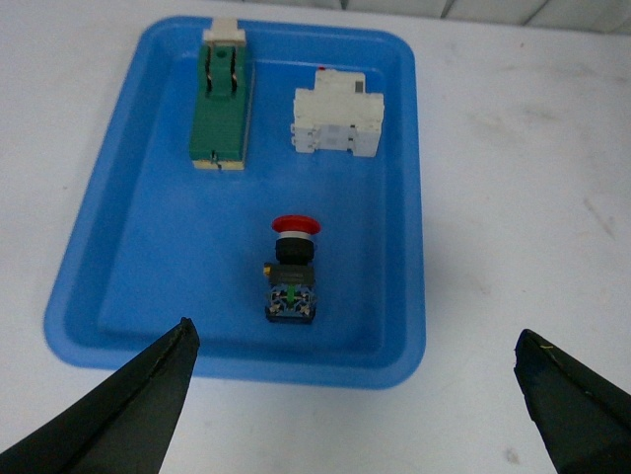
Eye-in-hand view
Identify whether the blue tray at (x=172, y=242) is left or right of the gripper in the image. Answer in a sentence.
Horizontally, the blue tray at (x=172, y=242) is offset from the gripper to the left.

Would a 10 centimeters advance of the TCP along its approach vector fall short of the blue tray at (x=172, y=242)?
yes

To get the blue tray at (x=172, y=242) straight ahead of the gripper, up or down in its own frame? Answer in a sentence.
To aim directly at the blue tray at (x=172, y=242), the end effector must shift, in its own frame, down.

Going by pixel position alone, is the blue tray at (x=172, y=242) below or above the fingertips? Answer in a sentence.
The blue tray at (x=172, y=242) appears above the fingertips in the photo.

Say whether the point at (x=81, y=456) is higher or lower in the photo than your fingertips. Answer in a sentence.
In the photo, the point at (x=81, y=456) appears lower than the fingertips.

